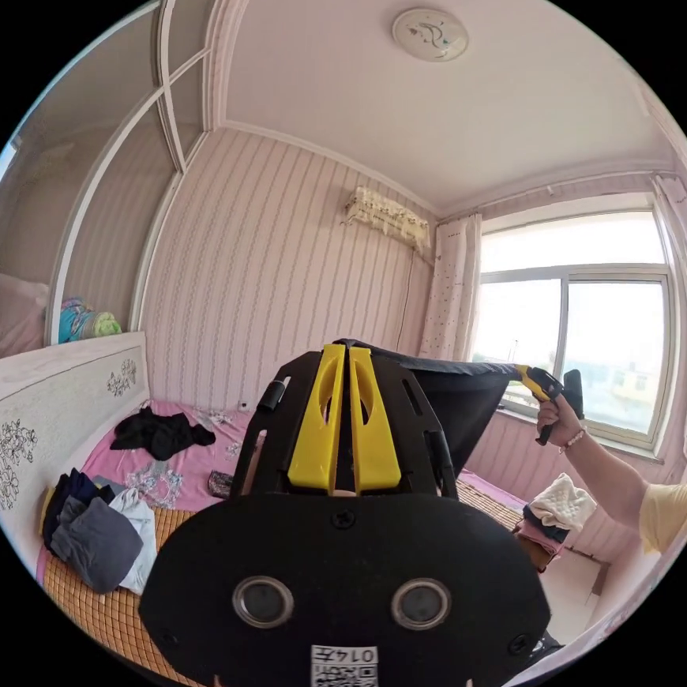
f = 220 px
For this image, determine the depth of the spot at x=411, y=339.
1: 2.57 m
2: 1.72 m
1
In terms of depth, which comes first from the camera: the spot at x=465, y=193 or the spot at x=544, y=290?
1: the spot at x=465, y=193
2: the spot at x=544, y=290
2
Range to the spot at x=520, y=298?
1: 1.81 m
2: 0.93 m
1
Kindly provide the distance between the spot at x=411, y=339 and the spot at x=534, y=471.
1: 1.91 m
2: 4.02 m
1
